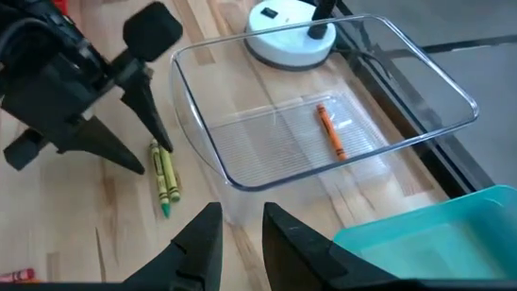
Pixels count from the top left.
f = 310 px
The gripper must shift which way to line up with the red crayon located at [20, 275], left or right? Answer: Hmm, left.
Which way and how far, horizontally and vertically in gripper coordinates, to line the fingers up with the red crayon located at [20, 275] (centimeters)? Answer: Move 17.4 cm left and 11.5 cm down.
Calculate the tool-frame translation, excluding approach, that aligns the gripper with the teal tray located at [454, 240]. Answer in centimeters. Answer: The gripper should go 22.0 cm right and 11.5 cm down.
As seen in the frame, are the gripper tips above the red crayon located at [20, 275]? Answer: Yes.
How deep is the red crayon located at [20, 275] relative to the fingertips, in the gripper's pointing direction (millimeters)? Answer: About 107 mm.
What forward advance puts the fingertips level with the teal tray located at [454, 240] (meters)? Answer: Approximately 0.158 m.
